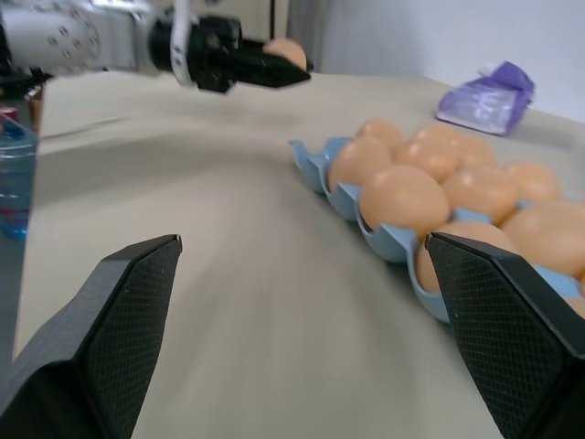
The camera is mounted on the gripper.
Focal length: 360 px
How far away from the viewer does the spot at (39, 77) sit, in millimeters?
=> Roughly 286 mm from the viewpoint.
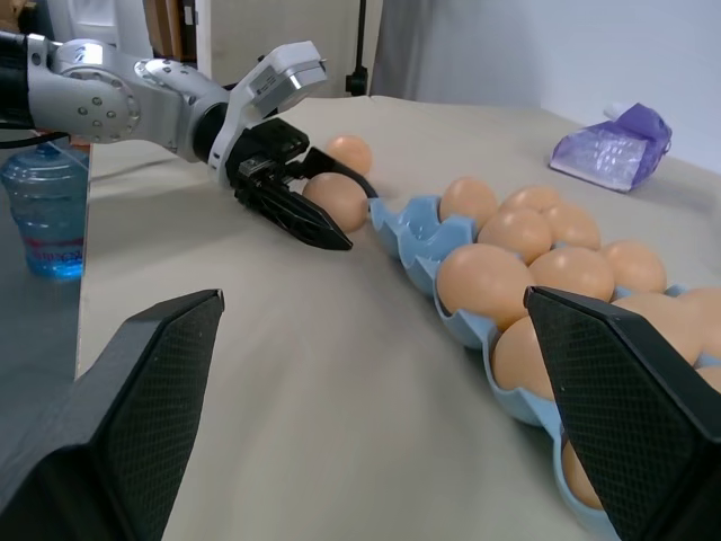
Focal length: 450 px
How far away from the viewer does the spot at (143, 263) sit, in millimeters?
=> Roughly 258 mm from the viewpoint.
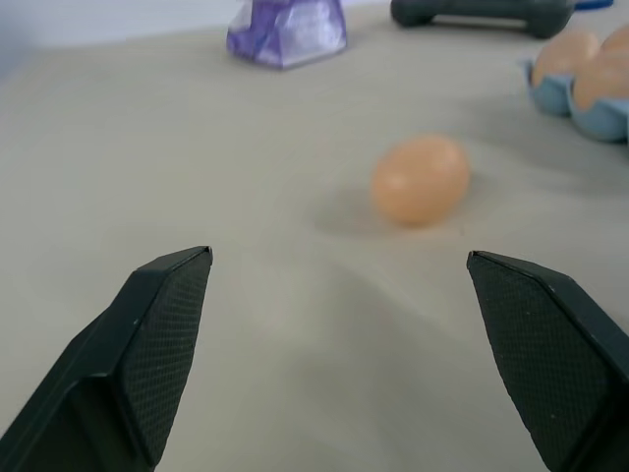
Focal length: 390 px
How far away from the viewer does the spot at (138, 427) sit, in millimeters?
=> Roughly 62 mm from the viewpoint.
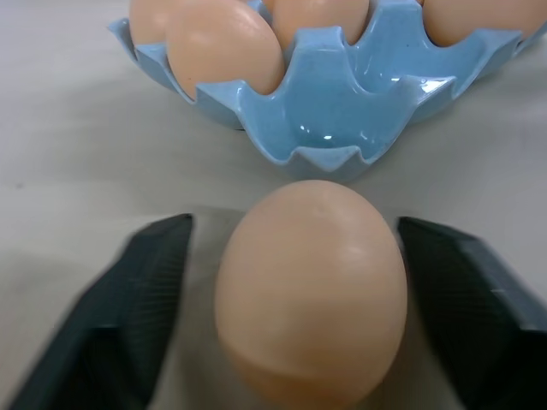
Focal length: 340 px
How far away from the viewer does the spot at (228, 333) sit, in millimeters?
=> Roughly 70 mm from the viewpoint.
